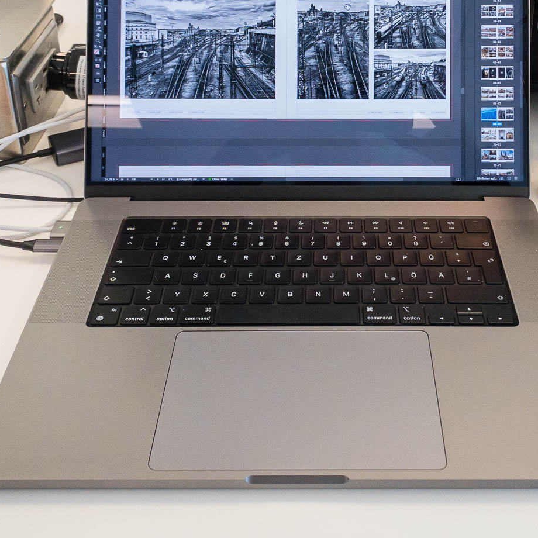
**Find the depth of the macbook pro laptop. Use centimeters.**
68.2 cm.

**what length is the laptop keyboard
Use centimeters.**
26.4 cm.

